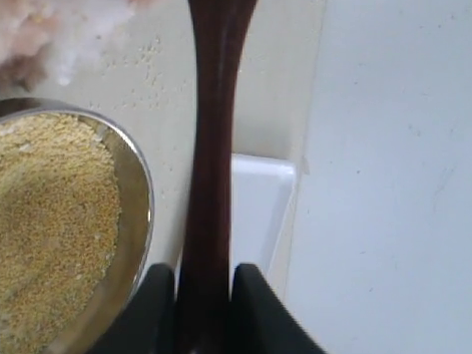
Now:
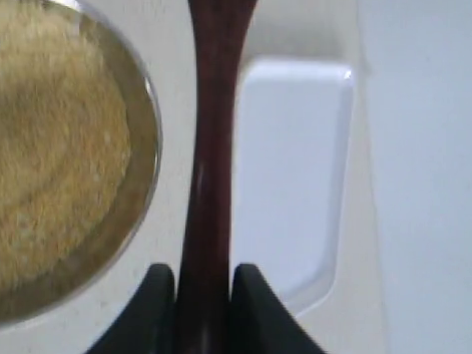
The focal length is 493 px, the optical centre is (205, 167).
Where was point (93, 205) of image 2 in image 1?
[71, 301]
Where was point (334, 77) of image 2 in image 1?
[280, 174]
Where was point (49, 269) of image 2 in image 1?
out of view
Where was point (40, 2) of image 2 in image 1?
[77, 116]
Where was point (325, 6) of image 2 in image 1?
[282, 112]
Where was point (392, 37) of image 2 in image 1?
[331, 148]
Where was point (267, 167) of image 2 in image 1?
hidden
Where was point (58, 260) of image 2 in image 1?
out of view
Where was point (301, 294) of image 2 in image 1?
out of view
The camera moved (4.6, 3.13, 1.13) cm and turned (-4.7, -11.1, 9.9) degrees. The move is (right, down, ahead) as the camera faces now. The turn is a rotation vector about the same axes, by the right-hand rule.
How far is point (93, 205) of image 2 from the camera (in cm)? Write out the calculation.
Match in image 1: (71, 301)
Lens distortion: small
Corrected for the turn = (71, 301) rotated by (4.7, 11.1, -9.9) degrees = (191, 267)
Shift in x = 191 − 93 = 98 px
Pixels from centre = 191 − 205 = -14 px
Depth = (focal length × move right − pixels from centre × move ahead) / shift = (493 × 4.6 − (-14) × 1.13) / 98 = (2267.8 − (-15.82)) / 98 = 2283.62 / 98 = 23.3 cm
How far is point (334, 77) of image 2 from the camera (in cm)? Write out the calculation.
Match in image 1: (280, 174)
Lens distortion: small
Corrected for the turn = (280, 174) rotated by (4.7, 11.1, -9.9) degrees = (378, 111)
Shift in x = 378 − 334 = 44 px
Pixels from centre = 378 − 205 = 173 px
Depth = (focal length × move right − pixels from centre × move ahead) / shift = (493 × 4.6 − 173 × 1.13) / 44 = (2267.8 − 195.49) / 44 = 2072.31 / 44 = 47.1 cm
